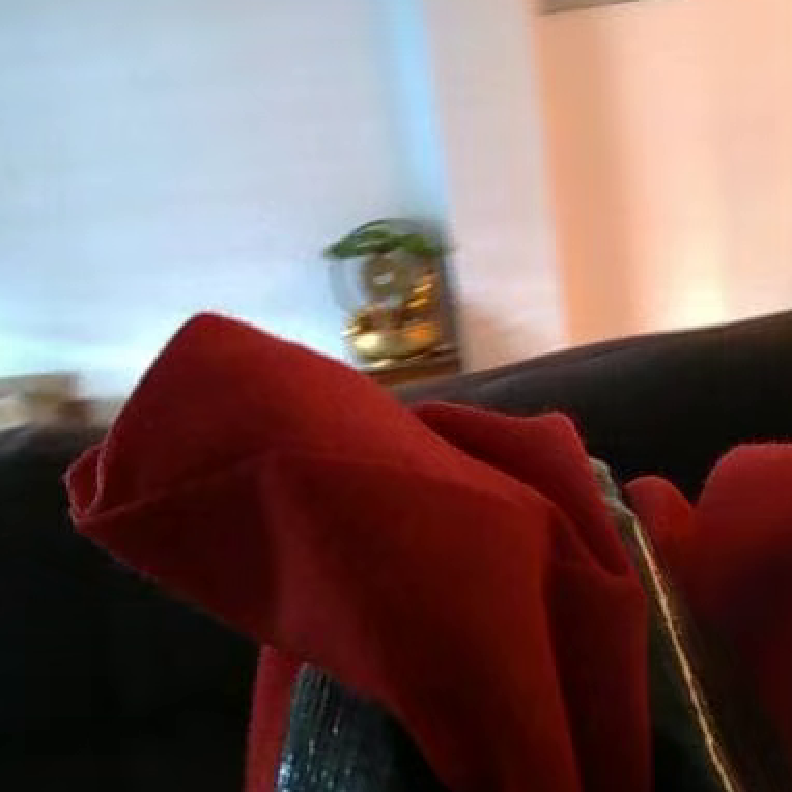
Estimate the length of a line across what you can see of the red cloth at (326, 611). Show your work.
Real size ≈ 4.1 cm
Endpoints: (104, 547), (645, 704)
Apparent size = √((645 − 104)² + (704 − 547)²) = 563 px
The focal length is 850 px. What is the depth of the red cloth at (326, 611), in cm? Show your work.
Depth = focal length × real size ÷ apparent size = 850 × 4.1 ÷ 563 = 6.2 cm
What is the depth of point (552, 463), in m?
0.069
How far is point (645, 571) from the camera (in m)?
0.066
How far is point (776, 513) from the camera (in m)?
0.081
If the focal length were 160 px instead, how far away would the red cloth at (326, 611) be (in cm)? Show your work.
Depth = focal length × real size ÷ apparent size = 160 × 4.1 ÷ 563 = 1.2 cm
